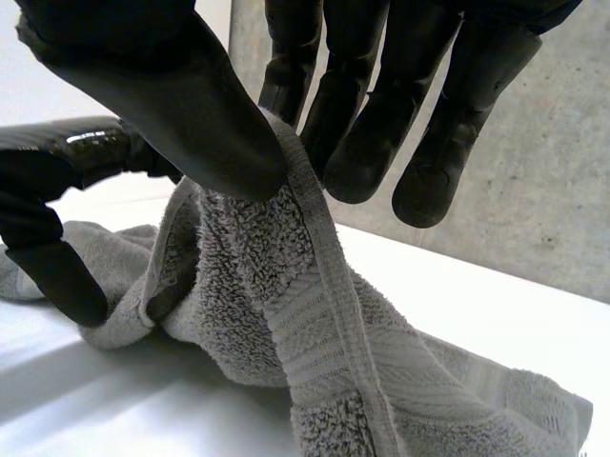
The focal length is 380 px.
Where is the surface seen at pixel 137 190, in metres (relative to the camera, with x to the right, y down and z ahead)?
(-0.368, -0.077, 0.840)

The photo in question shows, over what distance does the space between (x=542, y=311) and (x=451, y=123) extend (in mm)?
542

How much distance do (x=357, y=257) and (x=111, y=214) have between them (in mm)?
488

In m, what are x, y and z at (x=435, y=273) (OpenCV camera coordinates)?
(0.225, 0.082, 0.634)

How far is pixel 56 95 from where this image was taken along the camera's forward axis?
2.060ft

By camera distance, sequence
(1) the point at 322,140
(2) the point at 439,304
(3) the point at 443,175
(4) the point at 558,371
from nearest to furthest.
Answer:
(3) the point at 443,175 → (1) the point at 322,140 → (4) the point at 558,371 → (2) the point at 439,304

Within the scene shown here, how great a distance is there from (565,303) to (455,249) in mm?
195

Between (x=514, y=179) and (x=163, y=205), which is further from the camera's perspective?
(x=163, y=205)

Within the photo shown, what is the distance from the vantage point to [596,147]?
56.4 centimetres

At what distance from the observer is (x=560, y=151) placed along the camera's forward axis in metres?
0.59

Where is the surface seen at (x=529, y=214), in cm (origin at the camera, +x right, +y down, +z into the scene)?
(38.5, -1.8, 63.0)

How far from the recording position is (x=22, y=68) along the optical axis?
58.2 cm

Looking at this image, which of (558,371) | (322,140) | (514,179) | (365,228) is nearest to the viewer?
(322,140)

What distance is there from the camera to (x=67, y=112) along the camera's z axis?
0.65m

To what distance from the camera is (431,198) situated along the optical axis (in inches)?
4.46

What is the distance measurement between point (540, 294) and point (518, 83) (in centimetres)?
34.4

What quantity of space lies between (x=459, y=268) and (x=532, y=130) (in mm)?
257

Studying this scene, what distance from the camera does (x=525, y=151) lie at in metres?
0.62

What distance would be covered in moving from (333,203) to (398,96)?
2.407 feet

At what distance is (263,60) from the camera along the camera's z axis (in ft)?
2.96

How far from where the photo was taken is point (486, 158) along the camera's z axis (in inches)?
25.77

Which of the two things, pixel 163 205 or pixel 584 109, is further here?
pixel 163 205

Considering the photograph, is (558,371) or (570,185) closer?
(558,371)
